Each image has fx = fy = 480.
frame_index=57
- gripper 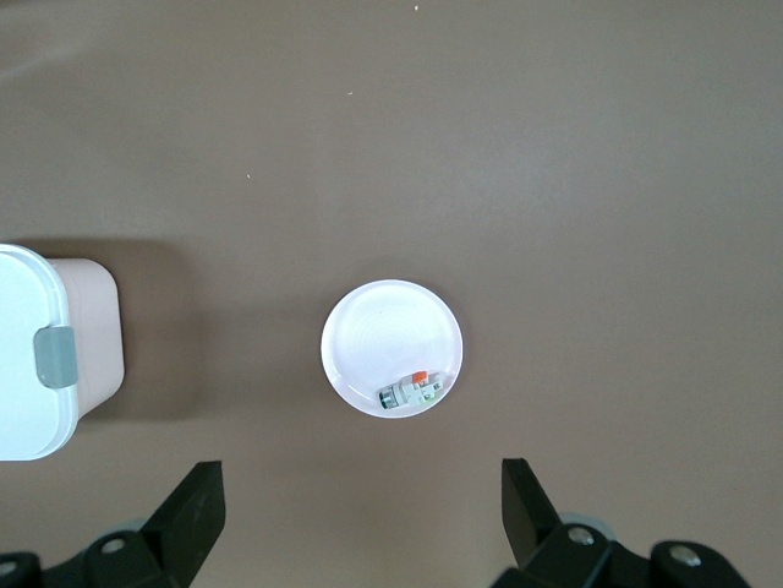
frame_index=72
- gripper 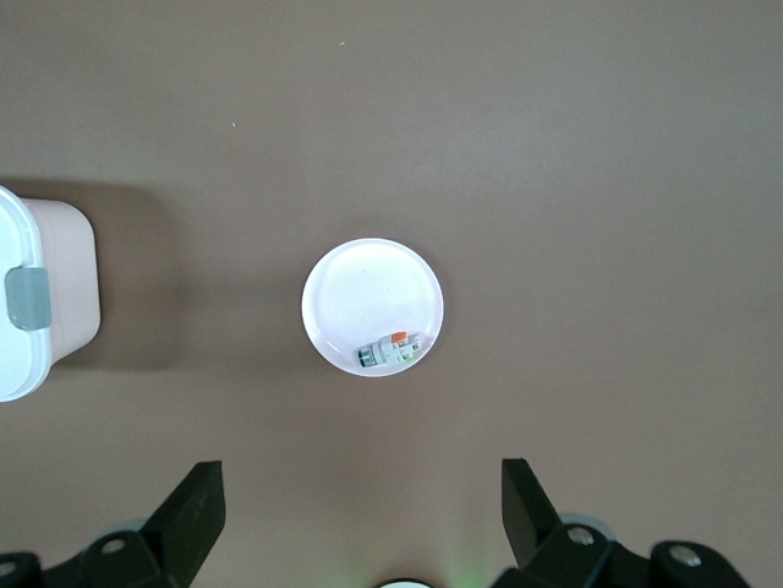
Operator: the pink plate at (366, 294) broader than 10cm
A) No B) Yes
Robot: B
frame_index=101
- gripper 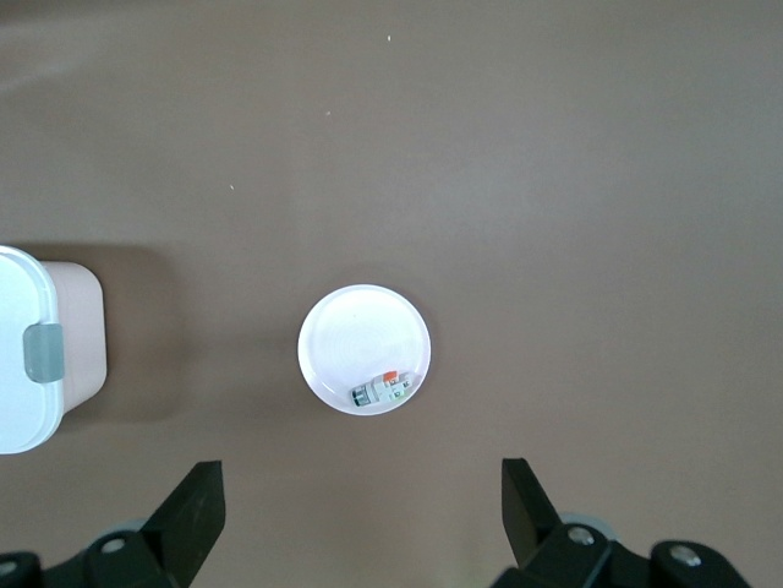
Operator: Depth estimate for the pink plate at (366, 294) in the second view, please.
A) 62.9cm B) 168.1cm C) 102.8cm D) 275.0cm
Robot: A
